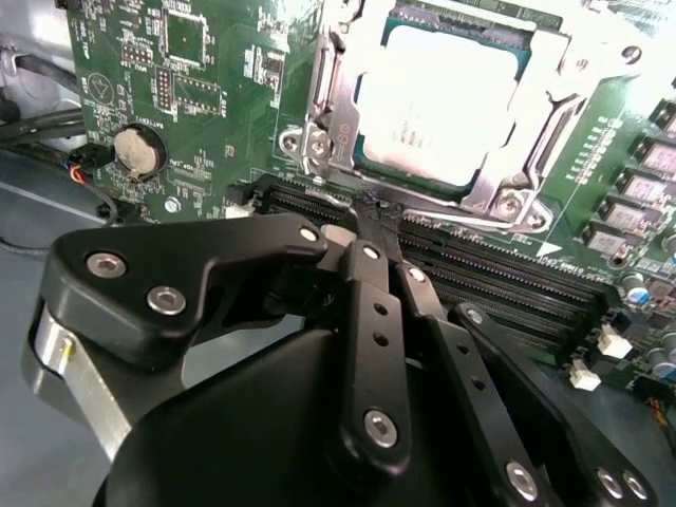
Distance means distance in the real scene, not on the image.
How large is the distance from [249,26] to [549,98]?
0.099 metres

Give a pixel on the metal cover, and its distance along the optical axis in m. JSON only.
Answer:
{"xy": [560, 100], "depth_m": 0.122}

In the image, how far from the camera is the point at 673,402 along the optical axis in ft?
0.555

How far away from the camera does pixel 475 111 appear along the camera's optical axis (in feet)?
0.420

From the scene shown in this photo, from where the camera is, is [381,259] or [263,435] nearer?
[263,435]

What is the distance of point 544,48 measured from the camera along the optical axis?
116 mm

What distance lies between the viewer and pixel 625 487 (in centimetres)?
7.6

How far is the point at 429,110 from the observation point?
131mm

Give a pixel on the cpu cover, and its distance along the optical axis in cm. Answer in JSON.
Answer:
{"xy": [551, 119], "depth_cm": 12.5}

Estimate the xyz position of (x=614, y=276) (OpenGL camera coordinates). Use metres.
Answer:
(0.101, -0.009, -0.151)

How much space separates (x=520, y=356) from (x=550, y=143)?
0.224 feet

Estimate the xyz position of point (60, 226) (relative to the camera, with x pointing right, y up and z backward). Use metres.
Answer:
(-0.129, 0.012, -0.194)

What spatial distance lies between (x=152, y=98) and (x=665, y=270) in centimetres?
20.1

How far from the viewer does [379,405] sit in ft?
0.219

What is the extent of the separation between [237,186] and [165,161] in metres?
0.046

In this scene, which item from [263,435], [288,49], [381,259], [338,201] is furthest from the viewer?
[338,201]

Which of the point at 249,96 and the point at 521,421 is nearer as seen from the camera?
the point at 521,421

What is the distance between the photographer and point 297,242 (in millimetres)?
106

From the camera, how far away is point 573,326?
0.162 m
